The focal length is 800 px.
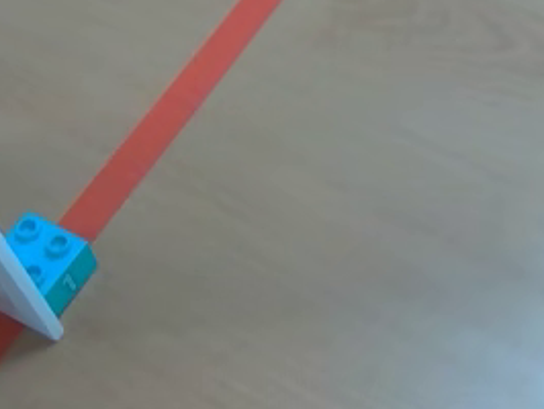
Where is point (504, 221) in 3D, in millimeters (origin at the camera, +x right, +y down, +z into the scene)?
(104, 8, 351)

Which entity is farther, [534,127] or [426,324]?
[534,127]

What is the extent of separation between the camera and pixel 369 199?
0.363 meters

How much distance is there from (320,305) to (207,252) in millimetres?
56

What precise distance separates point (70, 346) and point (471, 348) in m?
0.165

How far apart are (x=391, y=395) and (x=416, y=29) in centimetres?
19.6

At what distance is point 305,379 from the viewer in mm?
322

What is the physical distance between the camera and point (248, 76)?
0.406 m

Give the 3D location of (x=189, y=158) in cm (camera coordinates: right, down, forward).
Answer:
(-3.8, -2.2, 38.3)

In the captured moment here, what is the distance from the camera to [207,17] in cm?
42.9

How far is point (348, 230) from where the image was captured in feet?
1.168

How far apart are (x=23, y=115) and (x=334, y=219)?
0.164 meters

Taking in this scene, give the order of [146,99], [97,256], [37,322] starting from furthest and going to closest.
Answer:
[146,99], [97,256], [37,322]

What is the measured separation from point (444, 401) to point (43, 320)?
16.1 centimetres

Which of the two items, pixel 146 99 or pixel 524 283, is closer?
pixel 524 283

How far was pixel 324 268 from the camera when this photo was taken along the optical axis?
347 millimetres

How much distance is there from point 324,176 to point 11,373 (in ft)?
0.518

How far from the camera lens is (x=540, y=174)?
1.190 feet

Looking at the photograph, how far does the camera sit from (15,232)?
0.347 metres

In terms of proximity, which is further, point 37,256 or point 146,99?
point 146,99

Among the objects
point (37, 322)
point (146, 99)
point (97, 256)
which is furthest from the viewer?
point (146, 99)

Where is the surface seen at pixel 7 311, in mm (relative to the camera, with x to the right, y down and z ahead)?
(-109, 45, 341)

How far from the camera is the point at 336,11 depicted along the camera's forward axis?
42.5cm
